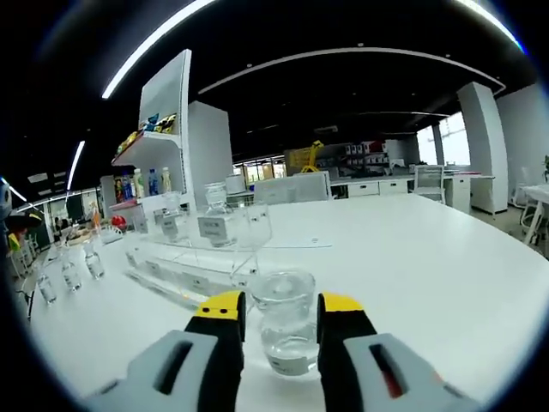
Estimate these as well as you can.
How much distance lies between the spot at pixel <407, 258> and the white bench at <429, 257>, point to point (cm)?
Approximately 4.4 centimeters.
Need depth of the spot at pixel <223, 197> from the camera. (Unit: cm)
It's about 25.2 centimeters away.
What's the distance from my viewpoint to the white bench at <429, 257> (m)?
I'd say 0.222 meters.
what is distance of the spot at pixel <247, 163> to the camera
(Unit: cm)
About 530.9 centimeters.
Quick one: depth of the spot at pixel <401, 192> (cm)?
The spot at pixel <401, 192> sits about 193.2 centimeters away.
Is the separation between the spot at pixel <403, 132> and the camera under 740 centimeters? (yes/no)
yes
